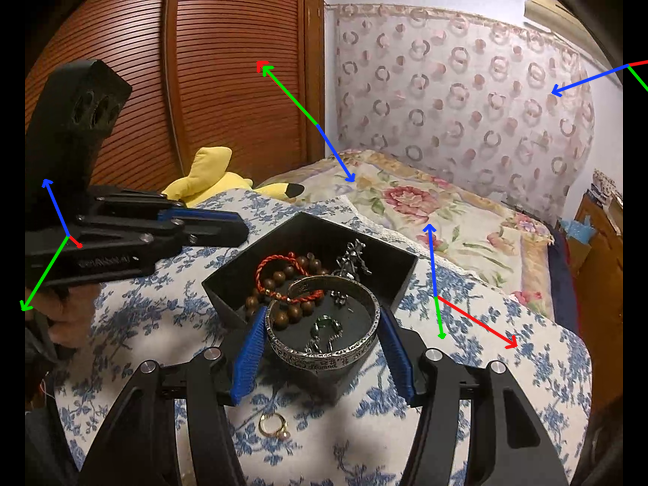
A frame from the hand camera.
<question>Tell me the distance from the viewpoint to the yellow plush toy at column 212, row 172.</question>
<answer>567 mm</answer>
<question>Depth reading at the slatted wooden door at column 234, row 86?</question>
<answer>716 mm</answer>
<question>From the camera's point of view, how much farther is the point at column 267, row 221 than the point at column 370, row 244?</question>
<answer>126 mm</answer>
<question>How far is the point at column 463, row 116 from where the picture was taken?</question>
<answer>1300 mm</answer>
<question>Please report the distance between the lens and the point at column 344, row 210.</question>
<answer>739 mm</answer>
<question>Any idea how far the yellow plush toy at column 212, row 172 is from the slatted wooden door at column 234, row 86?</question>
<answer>486 mm</answer>
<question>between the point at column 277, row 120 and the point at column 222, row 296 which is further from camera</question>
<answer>the point at column 277, row 120</answer>
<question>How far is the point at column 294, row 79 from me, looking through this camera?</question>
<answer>933 mm</answer>
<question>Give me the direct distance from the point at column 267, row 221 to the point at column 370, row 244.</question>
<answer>181 mm</answer>
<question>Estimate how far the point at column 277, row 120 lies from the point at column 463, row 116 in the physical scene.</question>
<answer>1399 mm</answer>
